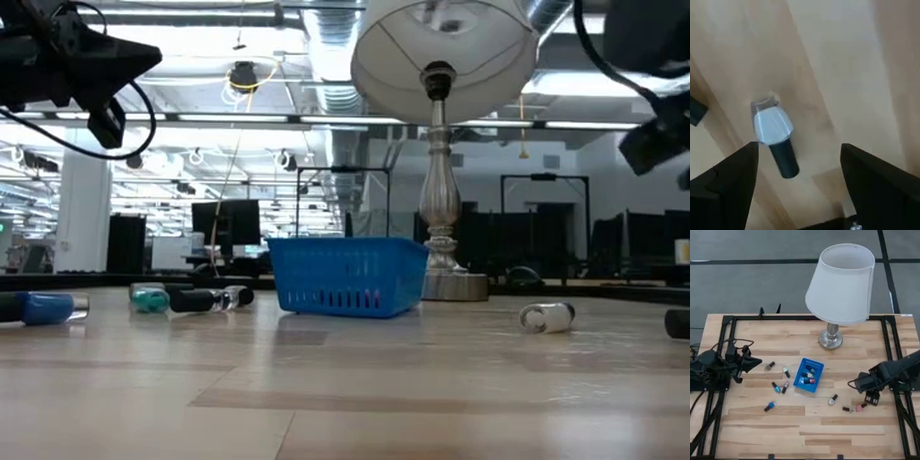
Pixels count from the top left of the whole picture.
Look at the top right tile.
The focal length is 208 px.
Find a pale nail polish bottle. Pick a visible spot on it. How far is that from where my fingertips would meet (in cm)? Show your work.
Where the fingertips would meet: at (799, 150), depth: about 10.9 cm
Pale nail polish bottle: at (775, 135), depth: about 13.4 cm
Ahead = object depth - fingertip depth = 13.4 - 10.9 = 2.5 cm
Right of the fingertips: about -1.4 cm
Down from the fingertips: about -0.6 cm
Total distance = sqrt(ahead^2 + right^2 + down^2) = sqrt(2.5^2 + (-1.4)^2 + (-0.6)^2) = 2.9 cm
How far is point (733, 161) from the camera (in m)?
0.079
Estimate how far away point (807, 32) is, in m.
0.124
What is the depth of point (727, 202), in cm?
6.2
